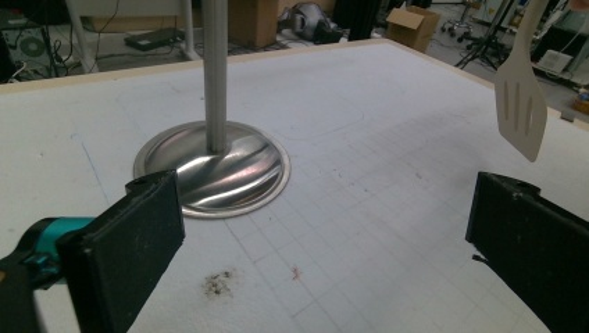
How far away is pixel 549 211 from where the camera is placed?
0.060m

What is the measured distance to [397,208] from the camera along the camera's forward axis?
0.947ft

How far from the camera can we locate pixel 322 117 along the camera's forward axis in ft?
1.325

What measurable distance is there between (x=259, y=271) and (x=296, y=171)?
0.120m

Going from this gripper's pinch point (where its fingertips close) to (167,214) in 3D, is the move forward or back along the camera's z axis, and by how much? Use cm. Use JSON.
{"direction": "back", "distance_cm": 3.3}

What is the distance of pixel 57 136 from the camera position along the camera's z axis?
0.300m

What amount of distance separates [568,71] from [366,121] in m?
3.560

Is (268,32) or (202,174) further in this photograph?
(268,32)

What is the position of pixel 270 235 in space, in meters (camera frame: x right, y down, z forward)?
(-0.020, 0.056, 0.244)

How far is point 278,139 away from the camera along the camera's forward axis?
350mm

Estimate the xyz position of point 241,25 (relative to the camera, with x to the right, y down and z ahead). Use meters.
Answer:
(-0.396, -1.035, 2.206)

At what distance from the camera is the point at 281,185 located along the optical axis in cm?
28.8

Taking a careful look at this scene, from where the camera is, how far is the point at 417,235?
0.875ft

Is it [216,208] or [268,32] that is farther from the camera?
[268,32]

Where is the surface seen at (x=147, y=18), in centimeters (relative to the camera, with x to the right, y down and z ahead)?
(-103.4, -104.1, 210.6)

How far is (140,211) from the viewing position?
69mm

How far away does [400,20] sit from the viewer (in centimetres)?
251.0

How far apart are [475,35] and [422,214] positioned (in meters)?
3.866

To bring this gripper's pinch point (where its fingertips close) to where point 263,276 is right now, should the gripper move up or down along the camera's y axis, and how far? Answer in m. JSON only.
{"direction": "down", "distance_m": 0.072}

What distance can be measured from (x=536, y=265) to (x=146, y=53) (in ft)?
7.477

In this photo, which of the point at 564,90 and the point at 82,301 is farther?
the point at 564,90

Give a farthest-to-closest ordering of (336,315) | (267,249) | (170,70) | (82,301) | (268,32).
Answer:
(268,32) > (170,70) > (267,249) > (336,315) > (82,301)

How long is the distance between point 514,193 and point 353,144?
0.297 meters

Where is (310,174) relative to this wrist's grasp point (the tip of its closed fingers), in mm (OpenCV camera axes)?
(6, 1, 196)

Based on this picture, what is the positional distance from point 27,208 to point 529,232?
1.008 feet

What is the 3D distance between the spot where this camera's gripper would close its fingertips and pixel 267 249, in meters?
0.136

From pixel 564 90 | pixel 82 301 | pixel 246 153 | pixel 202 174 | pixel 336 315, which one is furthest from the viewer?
pixel 564 90
